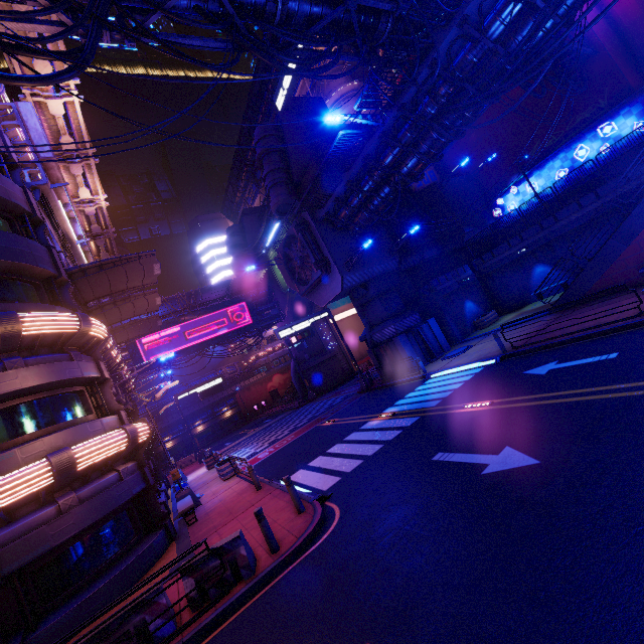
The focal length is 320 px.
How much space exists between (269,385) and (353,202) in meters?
46.7

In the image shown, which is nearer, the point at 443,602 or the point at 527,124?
the point at 443,602

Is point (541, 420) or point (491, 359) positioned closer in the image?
point (541, 420)

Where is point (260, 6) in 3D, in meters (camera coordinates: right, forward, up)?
(-1.91, 9.95, 9.75)

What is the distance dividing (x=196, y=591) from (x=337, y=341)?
3635 cm

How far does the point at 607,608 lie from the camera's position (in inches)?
138

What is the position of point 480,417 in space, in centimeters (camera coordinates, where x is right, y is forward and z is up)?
(493, 1001, -296)

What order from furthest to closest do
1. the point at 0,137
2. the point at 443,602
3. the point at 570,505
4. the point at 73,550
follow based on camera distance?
the point at 0,137 > the point at 73,550 > the point at 570,505 > the point at 443,602

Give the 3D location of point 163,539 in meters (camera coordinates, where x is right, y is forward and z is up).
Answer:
(-5.86, 11.90, -8.05)

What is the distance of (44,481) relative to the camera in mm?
9141

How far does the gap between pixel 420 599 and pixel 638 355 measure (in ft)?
28.9

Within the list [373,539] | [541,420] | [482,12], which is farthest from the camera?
[482,12]

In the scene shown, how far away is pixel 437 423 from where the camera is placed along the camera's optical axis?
446 inches

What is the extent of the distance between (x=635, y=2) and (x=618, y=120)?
24.3 feet

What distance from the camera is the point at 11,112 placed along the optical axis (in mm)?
16922

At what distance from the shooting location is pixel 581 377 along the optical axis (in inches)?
362

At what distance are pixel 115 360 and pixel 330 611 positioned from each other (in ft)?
55.6

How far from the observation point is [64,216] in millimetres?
17547

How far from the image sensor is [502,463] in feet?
23.1

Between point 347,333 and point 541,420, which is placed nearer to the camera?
point 541,420

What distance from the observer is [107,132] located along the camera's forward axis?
239 ft

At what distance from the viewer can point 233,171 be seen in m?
66.6

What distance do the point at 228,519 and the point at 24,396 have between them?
7954mm
